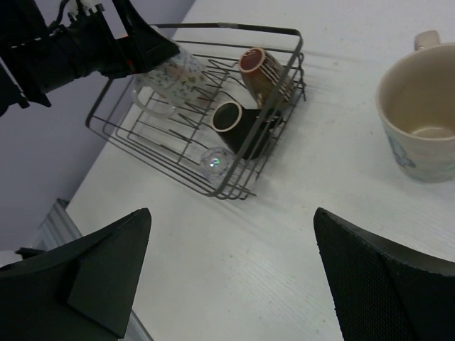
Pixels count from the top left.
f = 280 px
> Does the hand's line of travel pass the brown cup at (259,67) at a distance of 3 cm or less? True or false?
False
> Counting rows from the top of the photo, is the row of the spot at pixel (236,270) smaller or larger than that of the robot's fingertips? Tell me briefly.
The row number is larger for the spot at pixel (236,270).
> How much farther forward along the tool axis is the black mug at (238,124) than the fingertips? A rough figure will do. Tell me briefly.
Estimated 21 cm.
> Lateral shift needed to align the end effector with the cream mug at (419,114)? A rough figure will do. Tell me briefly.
21 cm to the right, more or less.
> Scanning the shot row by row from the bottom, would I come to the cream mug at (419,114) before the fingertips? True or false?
False.
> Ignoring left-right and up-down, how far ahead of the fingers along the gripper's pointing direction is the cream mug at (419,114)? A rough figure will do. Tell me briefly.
The cream mug at (419,114) is 17 cm ahead.
